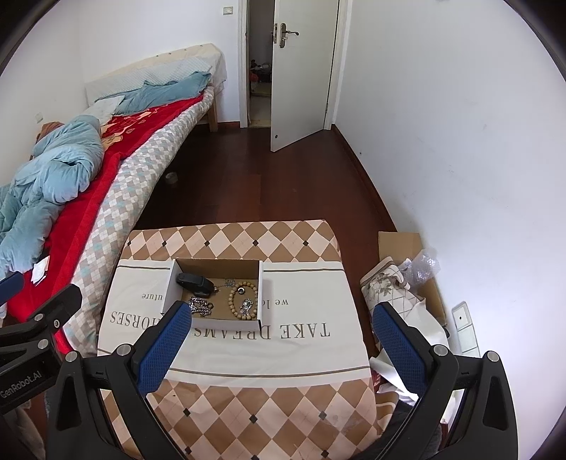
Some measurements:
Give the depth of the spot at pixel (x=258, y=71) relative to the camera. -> Around 346.1 centimetres
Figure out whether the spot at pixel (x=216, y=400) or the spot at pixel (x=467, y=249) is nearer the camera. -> The spot at pixel (x=216, y=400)
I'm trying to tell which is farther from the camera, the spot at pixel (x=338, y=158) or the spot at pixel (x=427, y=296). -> The spot at pixel (x=338, y=158)
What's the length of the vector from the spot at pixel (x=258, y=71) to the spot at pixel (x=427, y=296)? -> Around 471.4 centimetres
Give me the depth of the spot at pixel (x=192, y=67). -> Around 135.0 centimetres
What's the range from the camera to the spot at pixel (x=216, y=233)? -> Around 53.9 centimetres
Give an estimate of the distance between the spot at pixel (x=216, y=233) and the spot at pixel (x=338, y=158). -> Around 147.0 centimetres
